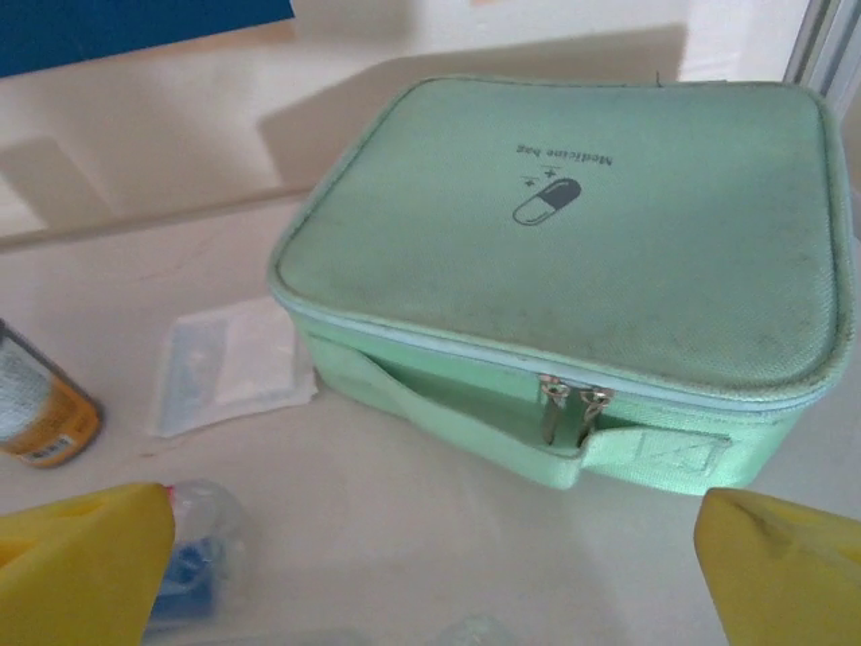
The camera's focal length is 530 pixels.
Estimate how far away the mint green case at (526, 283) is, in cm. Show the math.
Real size ~ 24.1 cm
Opposite edges: (269, 278), (851, 291)
Apparent size = sqrt((851 - 269)**2 + (291 - 278)**2) = 582 px
Distance = focal length * real size / apparent size = 530 * 24.1 / 582 = 21.9 cm
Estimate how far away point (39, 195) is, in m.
0.485
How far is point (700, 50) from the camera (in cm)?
41.5
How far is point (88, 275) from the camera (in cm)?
43.8
